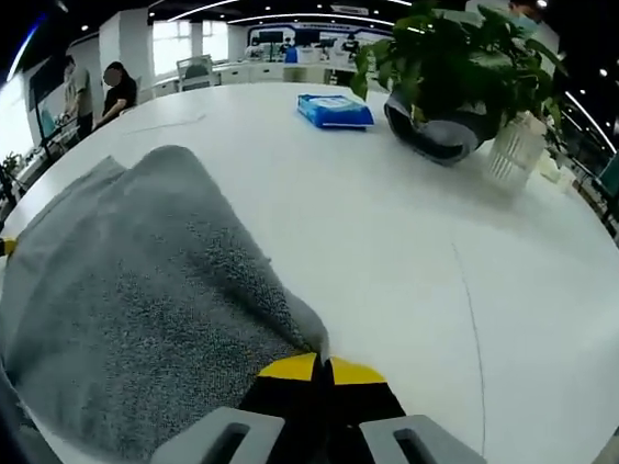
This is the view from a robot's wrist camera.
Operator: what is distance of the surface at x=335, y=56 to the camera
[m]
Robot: 2.366
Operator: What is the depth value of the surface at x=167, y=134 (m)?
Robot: 0.388
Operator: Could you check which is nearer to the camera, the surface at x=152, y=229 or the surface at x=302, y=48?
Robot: surface at x=152, y=229
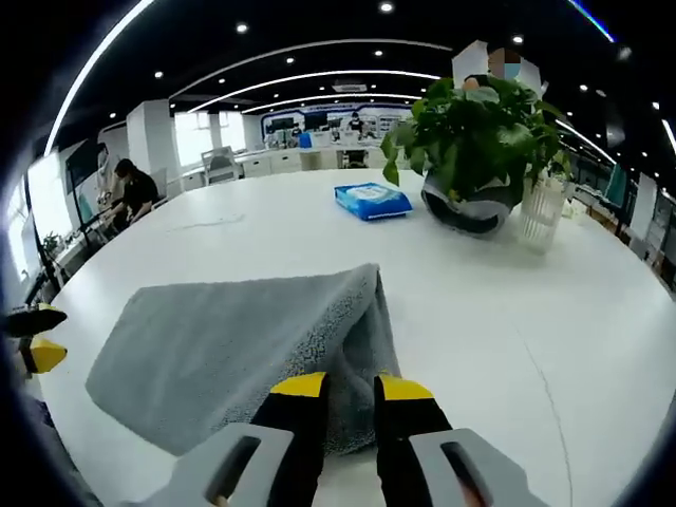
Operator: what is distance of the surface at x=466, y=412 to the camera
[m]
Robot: 0.121
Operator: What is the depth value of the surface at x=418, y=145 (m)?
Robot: 0.351
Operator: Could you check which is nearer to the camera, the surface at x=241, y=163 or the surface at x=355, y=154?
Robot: surface at x=241, y=163
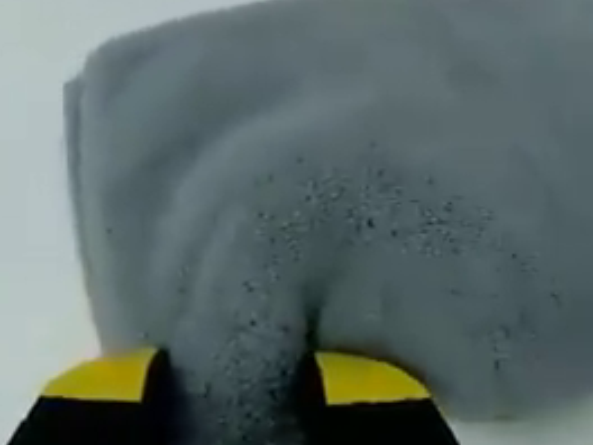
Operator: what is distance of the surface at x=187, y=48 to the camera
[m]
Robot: 0.166
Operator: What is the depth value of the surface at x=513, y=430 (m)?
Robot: 0.121
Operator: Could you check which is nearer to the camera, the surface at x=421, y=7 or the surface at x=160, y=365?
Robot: surface at x=160, y=365
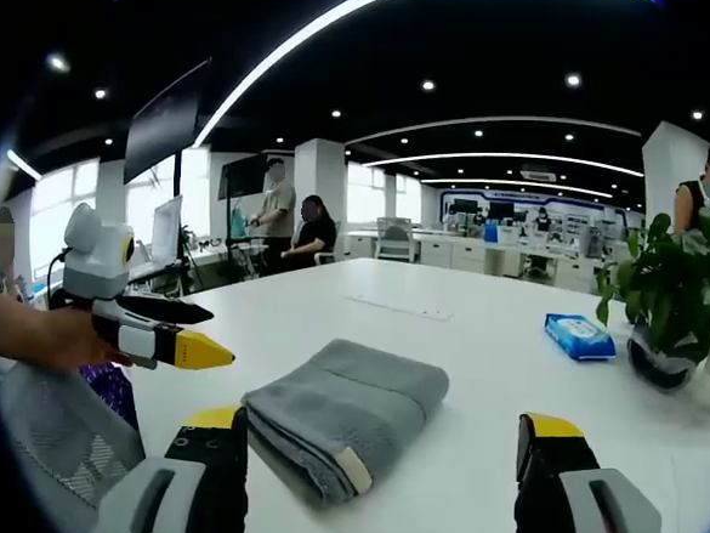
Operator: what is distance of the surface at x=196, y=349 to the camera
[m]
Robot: 0.161
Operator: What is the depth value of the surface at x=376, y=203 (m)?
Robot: 5.810
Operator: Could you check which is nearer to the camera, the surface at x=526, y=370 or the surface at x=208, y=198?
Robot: surface at x=526, y=370
